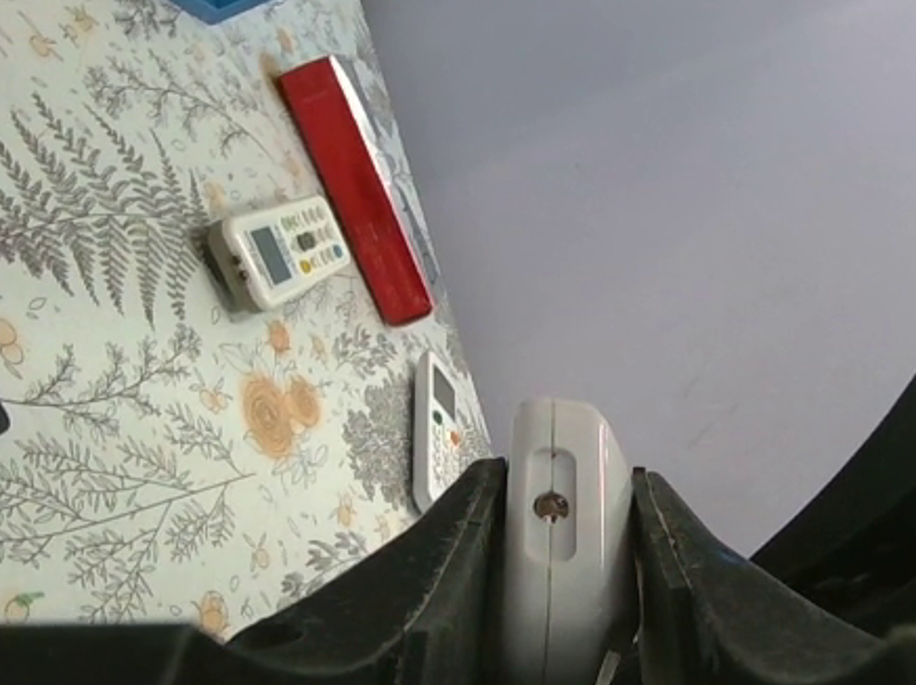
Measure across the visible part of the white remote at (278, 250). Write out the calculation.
Physical size ≈ 4.6 cm
Opposite edges: (260, 213), (300, 293)
Apparent size = √((300 − 260)² + (293 − 213)²) = 89 px
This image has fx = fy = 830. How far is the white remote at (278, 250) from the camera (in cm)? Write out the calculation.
Depth = focal length × physical size ÷ apparent size = 830 × 4.6 ÷ 89 = 42.9 cm
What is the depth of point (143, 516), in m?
0.312
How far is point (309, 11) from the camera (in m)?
0.659
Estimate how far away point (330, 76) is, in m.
0.543
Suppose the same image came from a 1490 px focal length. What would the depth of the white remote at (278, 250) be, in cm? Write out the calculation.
Depth = focal length × physical size ÷ apparent size = 1490 × 4.6 ÷ 89 = 77.0 cm
